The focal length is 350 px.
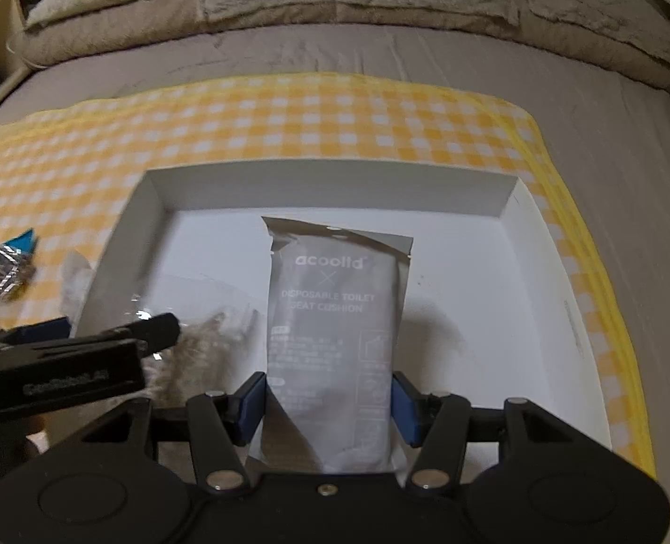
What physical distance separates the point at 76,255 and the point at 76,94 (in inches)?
18.33

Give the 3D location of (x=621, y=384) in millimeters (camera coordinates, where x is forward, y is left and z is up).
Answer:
(201, -233, -86)

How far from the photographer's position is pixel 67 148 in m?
0.36

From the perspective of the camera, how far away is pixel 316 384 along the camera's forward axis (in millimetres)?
130

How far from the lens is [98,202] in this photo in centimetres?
30.6

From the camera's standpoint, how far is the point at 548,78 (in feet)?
1.66

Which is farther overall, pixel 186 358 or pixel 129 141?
pixel 129 141

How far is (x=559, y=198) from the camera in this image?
31.8 cm

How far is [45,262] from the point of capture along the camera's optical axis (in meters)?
0.26

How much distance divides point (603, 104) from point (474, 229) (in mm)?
540

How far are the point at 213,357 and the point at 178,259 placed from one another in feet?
0.32

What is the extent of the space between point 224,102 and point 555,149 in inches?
16.85

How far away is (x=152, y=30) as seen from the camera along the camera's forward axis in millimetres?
541

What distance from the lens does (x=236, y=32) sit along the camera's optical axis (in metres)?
0.58

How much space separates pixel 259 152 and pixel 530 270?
0.27 m

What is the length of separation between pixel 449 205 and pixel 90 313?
29.0 cm

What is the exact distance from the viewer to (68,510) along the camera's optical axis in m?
0.03

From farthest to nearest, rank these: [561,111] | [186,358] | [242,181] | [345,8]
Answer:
[345,8], [561,111], [242,181], [186,358]

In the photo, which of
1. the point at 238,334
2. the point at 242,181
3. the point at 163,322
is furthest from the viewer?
the point at 242,181

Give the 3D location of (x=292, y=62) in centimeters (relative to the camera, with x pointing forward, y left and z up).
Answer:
(46.2, 6.3, 32.0)

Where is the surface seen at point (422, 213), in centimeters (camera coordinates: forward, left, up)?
(28.9, -7.4, 5.0)

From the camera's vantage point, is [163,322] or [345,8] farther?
[345,8]

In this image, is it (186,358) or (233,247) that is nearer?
(186,358)
